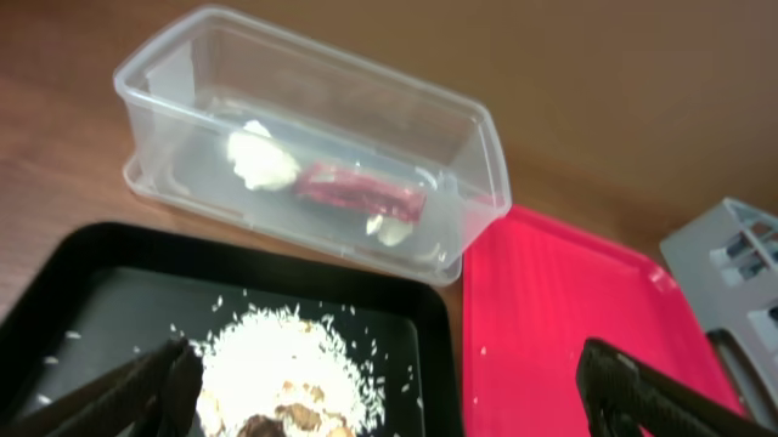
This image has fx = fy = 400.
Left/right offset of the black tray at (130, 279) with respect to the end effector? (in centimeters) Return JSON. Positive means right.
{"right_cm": -18.6}
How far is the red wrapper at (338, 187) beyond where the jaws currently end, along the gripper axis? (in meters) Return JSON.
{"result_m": 0.225}
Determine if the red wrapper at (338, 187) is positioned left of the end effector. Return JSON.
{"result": true}
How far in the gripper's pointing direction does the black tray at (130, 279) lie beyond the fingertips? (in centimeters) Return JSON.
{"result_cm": 16.2}
